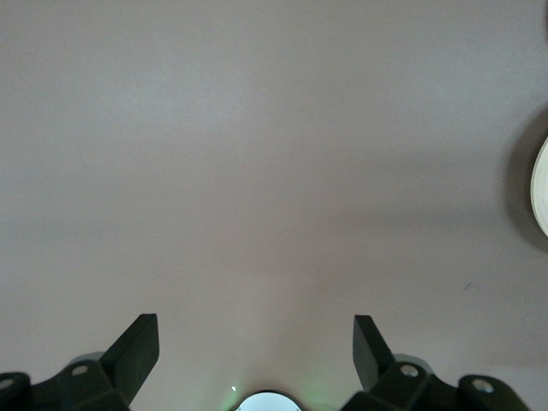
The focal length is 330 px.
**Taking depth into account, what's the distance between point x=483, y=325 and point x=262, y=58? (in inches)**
25 in.

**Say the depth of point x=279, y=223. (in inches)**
24 in.

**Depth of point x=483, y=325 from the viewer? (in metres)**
0.64 m.

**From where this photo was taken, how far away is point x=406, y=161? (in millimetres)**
573 mm.

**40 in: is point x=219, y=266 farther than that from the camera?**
No.

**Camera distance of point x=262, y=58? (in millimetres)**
543 mm.

